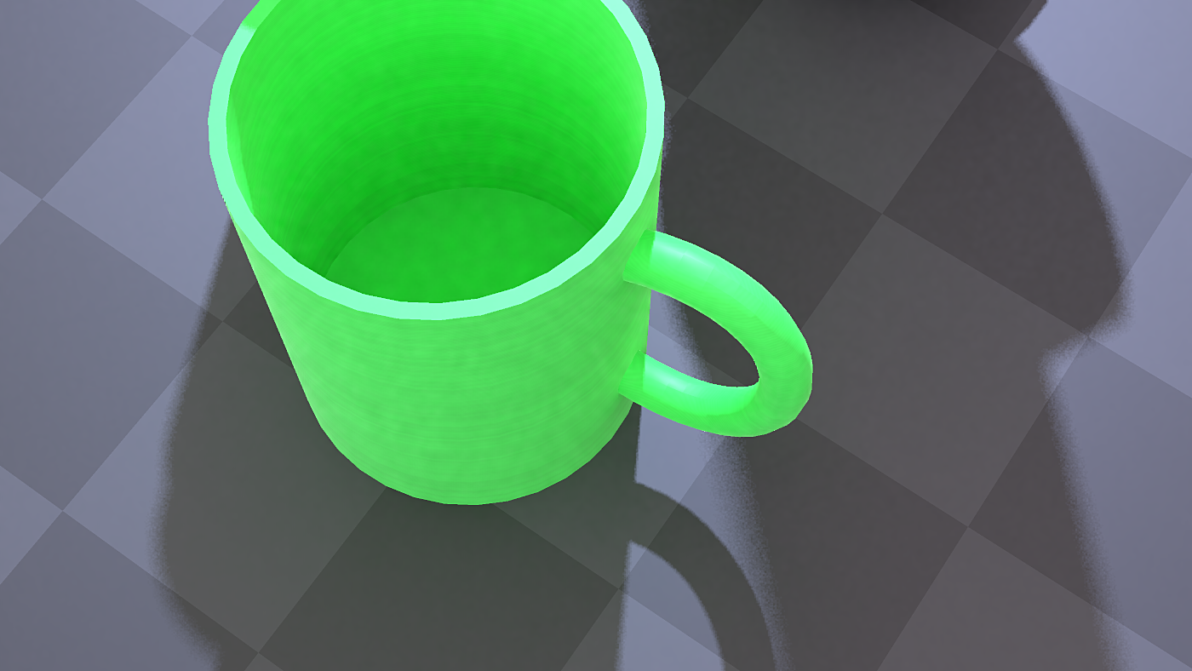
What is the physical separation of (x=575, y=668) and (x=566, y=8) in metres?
0.135

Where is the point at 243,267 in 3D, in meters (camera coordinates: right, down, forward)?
(-0.080, -0.015, 0.397)

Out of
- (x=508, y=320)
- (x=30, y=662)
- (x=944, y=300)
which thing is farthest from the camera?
(x=944, y=300)

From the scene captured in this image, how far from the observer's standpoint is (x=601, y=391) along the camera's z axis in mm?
347

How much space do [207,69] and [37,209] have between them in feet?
0.170

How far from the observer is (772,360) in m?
0.309

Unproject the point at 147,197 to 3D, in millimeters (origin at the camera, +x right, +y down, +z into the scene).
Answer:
(-104, -32, 404)

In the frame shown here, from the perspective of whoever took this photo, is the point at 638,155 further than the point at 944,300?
No

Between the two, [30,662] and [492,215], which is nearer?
[30,662]

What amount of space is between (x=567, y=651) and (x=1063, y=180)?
0.159m

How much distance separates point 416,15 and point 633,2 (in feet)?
0.336

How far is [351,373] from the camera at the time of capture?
31.5cm

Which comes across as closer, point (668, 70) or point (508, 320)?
point (508, 320)

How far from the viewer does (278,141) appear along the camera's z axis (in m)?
0.334

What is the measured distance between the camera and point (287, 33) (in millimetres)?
315

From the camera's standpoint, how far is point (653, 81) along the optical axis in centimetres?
30.0

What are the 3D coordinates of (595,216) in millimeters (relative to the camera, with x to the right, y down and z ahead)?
(0, -26, 386)

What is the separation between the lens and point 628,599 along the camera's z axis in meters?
0.367

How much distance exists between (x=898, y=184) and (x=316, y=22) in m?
0.150

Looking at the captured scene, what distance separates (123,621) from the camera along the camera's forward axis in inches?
14.37

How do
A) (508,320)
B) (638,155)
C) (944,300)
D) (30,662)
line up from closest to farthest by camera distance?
(508,320), (638,155), (30,662), (944,300)

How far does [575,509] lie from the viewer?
14.76 inches

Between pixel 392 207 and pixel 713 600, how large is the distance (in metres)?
0.115
